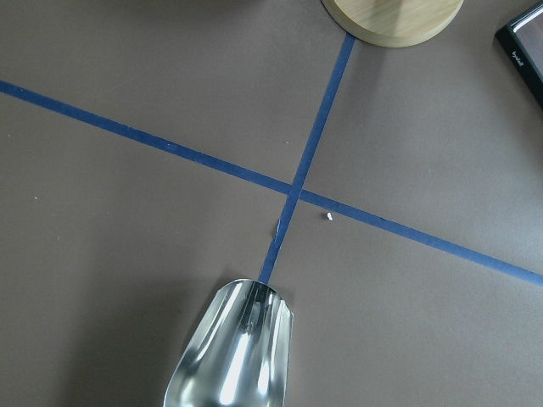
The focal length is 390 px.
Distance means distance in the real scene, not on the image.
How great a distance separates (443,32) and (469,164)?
129 mm

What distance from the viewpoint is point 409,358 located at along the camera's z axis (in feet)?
1.207

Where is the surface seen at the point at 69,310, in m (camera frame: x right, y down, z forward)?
(-0.178, 0.096, 0.345)

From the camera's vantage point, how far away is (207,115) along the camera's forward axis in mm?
358

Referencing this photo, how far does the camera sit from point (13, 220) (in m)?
0.343

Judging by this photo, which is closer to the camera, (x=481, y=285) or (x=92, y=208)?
(x=92, y=208)

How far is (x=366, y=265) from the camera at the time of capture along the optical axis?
366 millimetres

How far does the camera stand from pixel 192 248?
0.354 meters

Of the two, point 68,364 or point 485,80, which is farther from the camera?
point 485,80

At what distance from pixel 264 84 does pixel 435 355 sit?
30.1 cm

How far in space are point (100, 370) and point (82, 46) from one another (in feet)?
0.948

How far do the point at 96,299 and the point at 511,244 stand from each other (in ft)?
1.279

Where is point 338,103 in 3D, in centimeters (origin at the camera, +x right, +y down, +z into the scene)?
(6.1, -9.3, 36.7)

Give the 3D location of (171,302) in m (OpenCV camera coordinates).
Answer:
(-0.090, 0.090, 0.352)

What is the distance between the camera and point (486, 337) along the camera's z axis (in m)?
0.374

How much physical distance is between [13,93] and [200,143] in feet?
0.554

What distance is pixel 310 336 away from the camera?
361 mm

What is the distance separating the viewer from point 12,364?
0.340 m

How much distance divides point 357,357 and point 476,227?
167 millimetres

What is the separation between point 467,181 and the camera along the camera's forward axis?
1.232 feet
